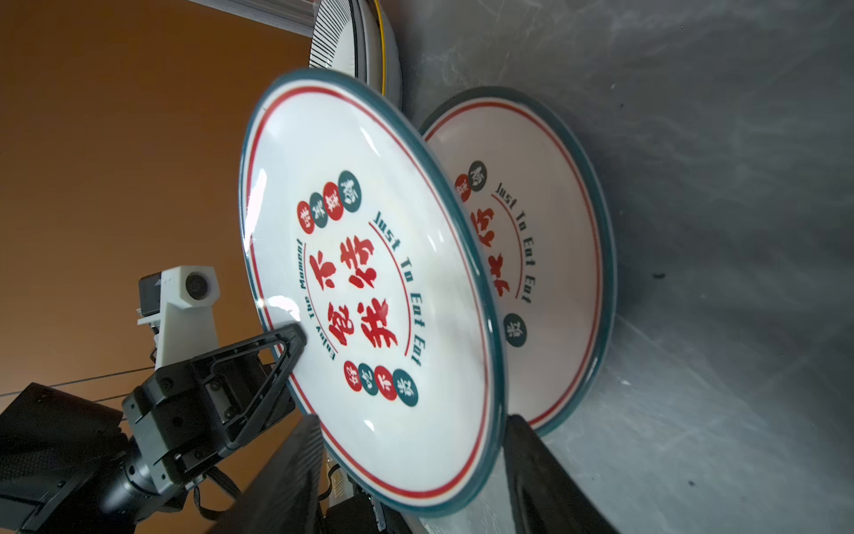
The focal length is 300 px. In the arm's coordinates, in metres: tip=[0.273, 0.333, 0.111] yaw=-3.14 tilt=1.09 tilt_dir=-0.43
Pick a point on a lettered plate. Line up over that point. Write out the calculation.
Lettered plate: pixel (366, 264)
Going straight down, the gripper lands at: (464, 415)
Error right in the picture ≈ -0.057 m
Error up in the picture ≈ 0.045 m
Picture right, in the arm's axes = (cos(yaw), sin(yaw)) = (cos(-3.14), sin(-3.14)) = (-1.000, -0.002)
Picture up, in the arm's axes = (-sin(yaw), cos(yaw)) = (0.002, -1.000)
Move = error right * picture right + error up * picture up = -0.057 * (-1.000, -0.002) + 0.045 * (0.002, -1.000) = (0.057, -0.045) m
Target = tip + move = (0.273, 0.333) + (0.057, -0.045) = (0.330, 0.288) m
Length of the move = sqrt(0.057^2 + (-0.045)^2) = 0.073 m
Already lined up (within 0.02 m)? 0.073 >= 0.02, so no
